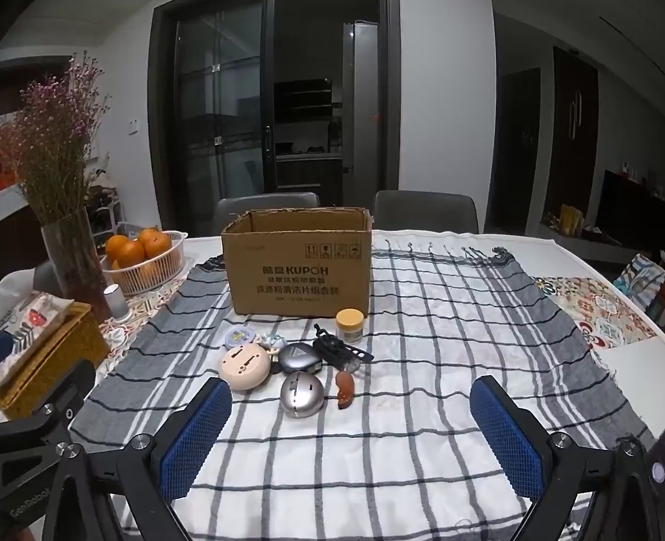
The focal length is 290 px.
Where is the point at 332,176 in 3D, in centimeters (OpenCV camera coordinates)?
(-1.5, -116.5, 346.3)

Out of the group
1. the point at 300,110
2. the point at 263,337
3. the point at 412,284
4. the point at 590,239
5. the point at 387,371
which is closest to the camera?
the point at 387,371

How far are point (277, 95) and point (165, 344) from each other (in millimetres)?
3617

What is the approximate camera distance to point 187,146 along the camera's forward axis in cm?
162.6

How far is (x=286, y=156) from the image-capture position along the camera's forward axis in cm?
336.2

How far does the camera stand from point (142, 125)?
4.688 feet

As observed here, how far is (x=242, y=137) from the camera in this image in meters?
1.607

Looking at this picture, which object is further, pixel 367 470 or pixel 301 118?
pixel 301 118

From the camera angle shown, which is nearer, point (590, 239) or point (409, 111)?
point (409, 111)

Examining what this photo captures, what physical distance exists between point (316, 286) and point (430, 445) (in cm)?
28.3

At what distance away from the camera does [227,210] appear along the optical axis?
2.977 feet

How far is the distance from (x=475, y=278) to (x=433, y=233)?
303 mm

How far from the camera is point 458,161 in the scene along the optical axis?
151.8cm

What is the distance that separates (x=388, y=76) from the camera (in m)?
1.333

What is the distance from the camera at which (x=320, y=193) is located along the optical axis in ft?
11.663

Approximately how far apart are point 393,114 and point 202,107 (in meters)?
1.180

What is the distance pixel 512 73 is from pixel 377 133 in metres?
2.321

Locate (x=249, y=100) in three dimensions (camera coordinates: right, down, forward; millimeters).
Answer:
(-515, -1045, 1501)

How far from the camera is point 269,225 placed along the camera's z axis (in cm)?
55.8

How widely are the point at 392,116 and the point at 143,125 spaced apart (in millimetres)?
1570

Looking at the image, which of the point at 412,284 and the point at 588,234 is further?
the point at 588,234

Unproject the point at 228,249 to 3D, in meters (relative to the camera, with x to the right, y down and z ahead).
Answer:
(-0.161, -0.035, 0.430)

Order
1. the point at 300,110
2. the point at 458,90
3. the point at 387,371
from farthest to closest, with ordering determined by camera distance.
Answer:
the point at 300,110
the point at 458,90
the point at 387,371
